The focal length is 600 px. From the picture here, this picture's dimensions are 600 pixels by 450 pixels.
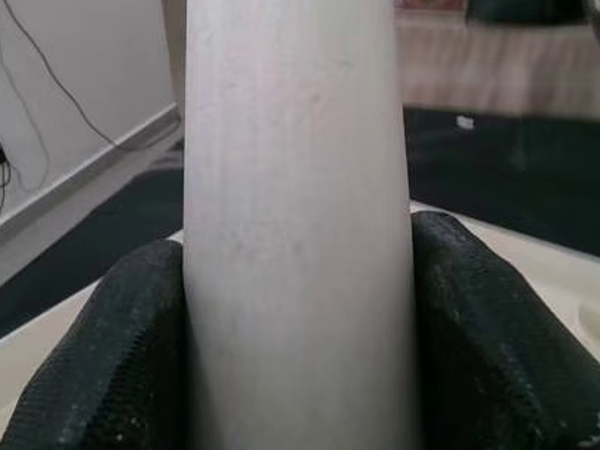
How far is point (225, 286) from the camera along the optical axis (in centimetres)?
7.6

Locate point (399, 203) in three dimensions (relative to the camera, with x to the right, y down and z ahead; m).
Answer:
(0.013, -0.003, 0.082)

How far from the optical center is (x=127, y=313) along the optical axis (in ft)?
0.23

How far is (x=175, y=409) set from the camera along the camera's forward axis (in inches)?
2.90

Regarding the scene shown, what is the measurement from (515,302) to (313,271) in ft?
0.07

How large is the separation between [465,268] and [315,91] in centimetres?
2.9

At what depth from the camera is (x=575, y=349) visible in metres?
0.07

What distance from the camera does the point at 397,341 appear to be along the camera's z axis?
7.8cm

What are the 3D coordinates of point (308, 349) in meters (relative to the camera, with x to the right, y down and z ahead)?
(0.001, 0.015, 0.073)

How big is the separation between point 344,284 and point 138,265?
0.089 feet

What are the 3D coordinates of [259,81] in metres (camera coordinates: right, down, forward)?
(-0.005, -0.019, 0.078)

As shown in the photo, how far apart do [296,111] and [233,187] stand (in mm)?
13

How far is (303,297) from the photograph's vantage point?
2.89 inches

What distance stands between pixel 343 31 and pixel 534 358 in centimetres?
4.6

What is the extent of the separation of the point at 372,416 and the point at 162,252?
3.4 cm

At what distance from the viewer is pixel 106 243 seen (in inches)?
19.03

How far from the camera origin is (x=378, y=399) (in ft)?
0.24

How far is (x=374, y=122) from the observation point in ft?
0.26
